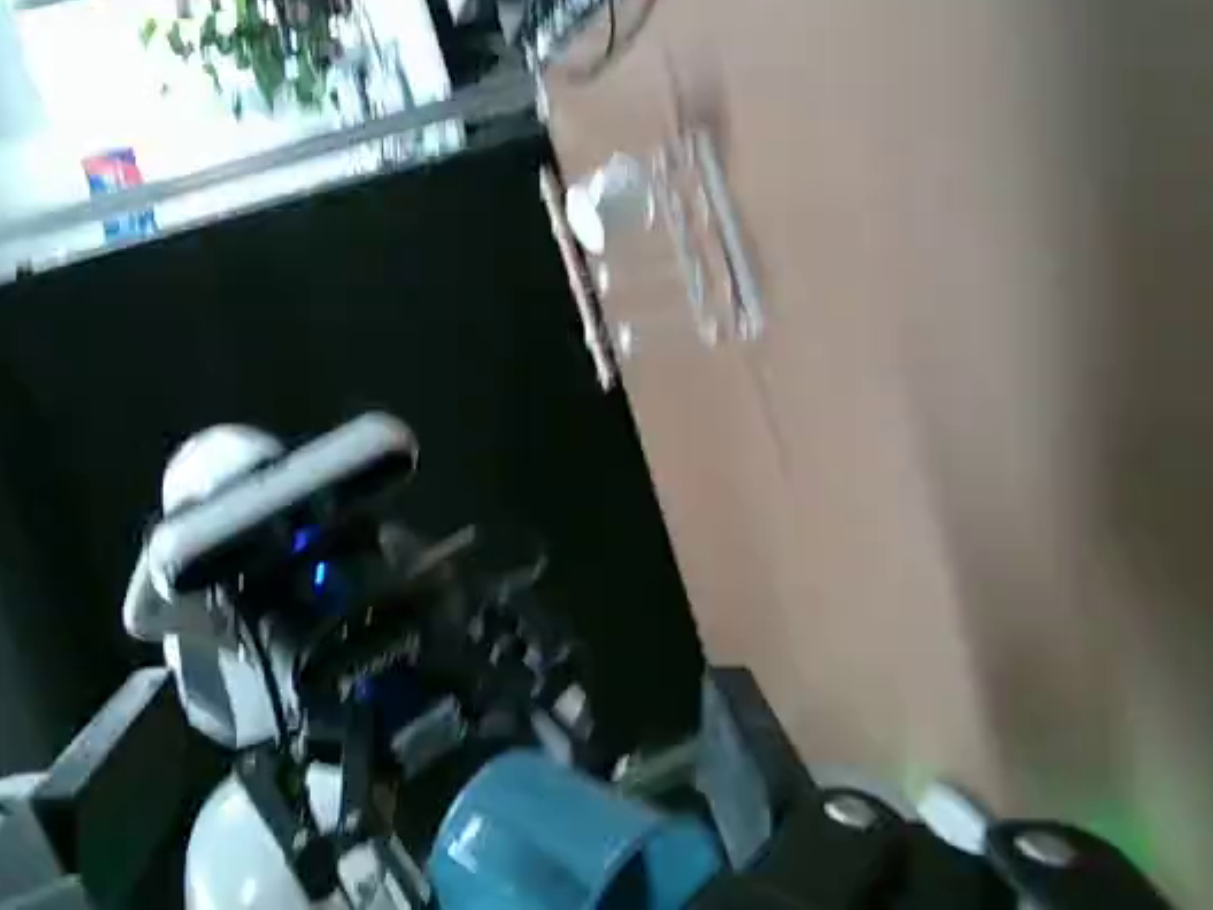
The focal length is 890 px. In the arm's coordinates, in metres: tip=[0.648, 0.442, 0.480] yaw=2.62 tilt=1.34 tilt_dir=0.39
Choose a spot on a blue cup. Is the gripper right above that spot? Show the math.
Blue cup: pixel (536, 835)
Spot straight below the gripper: right of the picture
Error right in the picture ≈ 0.026 m, after correcting for the viewing angle (in raw pixels, the point is left of the landing spot)
Error up in the picture ≈ -0.052 m
Picture right, in the arm's axes = (cos(yaw), sin(yaw)) = (cos(2.62), sin(2.62)) = (-0.867, 0.498)
Picture up, in the arm's axes = (-sin(yaw), cos(yaw)) = (-0.498, -0.867)
Move = error right × picture right + error up × picture up = 0.026 × (-0.867, 0.498) + (-0.052) × (-0.498, -0.867) = (0.003, 0.058) m
New position = tip + move = (0.648, 0.442) + (0.003, 0.058) = (0.651, 0.500) m
Length of the move = √(0.003² + 0.058²) = 0.058 m
Lined up (within 0.02 m)? 0.058 ≥ 0.02, so no
